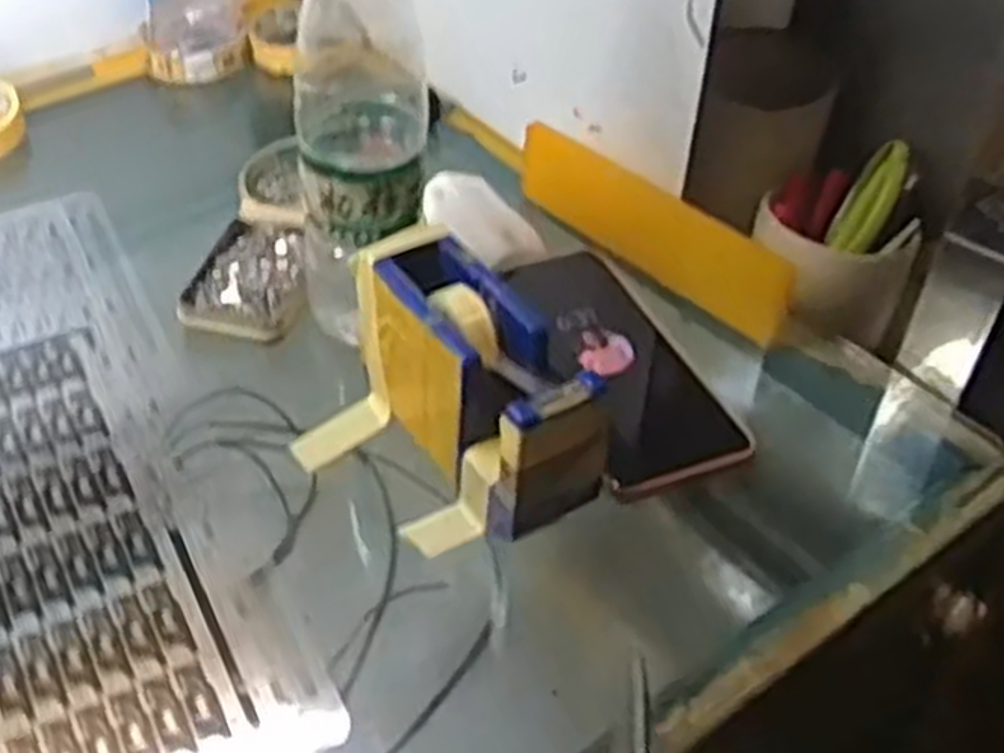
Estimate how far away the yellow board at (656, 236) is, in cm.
60.5
